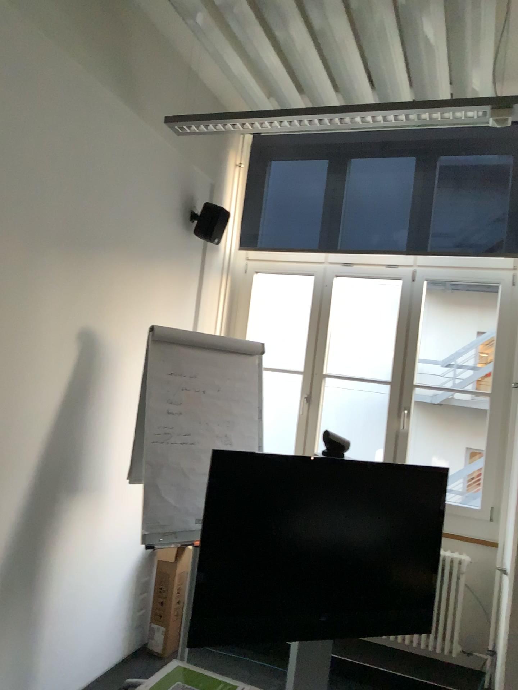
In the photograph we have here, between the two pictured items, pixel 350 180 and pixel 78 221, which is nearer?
pixel 78 221

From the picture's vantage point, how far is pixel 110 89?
2770mm

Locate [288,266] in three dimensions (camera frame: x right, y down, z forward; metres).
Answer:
(0.23, -0.52, 4.23)

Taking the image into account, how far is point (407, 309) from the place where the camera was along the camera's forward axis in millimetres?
3881

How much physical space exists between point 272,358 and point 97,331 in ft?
5.88

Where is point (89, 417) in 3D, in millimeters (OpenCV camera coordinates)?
(-845, 402, 2867)

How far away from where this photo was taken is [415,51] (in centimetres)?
266

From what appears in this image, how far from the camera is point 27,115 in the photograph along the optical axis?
90.3 inches

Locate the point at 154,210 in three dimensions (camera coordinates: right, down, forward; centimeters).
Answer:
(-59, -72, 326)

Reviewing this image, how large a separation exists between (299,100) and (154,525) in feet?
8.27

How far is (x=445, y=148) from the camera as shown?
3855 millimetres

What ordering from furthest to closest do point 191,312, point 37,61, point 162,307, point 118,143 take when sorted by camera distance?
point 191,312, point 162,307, point 118,143, point 37,61

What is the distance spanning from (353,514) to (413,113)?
1.93 metres

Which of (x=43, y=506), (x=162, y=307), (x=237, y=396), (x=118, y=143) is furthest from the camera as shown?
(x=162, y=307)

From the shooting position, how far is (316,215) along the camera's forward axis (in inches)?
166

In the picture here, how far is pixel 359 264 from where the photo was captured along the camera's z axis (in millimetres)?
4039

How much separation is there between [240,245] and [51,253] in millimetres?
1974

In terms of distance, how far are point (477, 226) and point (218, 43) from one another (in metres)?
1.93

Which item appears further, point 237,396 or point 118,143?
point 237,396

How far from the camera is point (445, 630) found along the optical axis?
3.48m

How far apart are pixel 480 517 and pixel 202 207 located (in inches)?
104

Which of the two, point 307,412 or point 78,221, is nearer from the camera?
point 78,221

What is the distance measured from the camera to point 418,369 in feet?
12.6
